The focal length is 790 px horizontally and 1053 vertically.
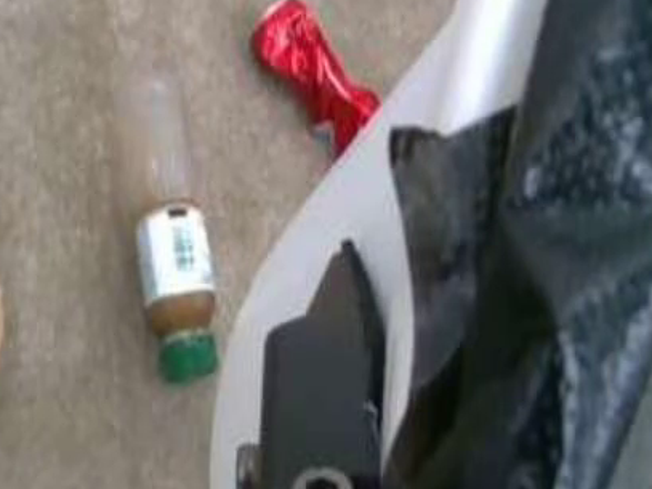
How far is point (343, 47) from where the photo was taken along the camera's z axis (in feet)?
2.661

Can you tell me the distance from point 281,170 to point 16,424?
11.68 inches

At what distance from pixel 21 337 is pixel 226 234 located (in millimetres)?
187

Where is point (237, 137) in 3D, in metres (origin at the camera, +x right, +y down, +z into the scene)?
(-0.076, -0.069, 0.684)

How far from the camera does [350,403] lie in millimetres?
109

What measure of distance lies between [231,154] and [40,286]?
0.199 metres

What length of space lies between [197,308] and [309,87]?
0.226 m

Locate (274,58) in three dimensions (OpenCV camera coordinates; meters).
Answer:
(-0.045, -0.122, 0.699)

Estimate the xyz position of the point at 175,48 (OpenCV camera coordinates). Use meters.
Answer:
(-0.127, -0.123, 0.666)

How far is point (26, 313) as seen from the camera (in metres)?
0.521

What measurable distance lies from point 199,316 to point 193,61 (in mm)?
201

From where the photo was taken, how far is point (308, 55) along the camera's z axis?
0.704 metres

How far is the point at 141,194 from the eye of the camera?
58.1 centimetres

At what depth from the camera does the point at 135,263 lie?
58.4cm

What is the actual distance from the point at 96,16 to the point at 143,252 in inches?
6.41

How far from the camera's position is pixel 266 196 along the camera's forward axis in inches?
26.96

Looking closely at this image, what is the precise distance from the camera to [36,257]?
535 mm

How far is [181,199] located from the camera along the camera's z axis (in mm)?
572
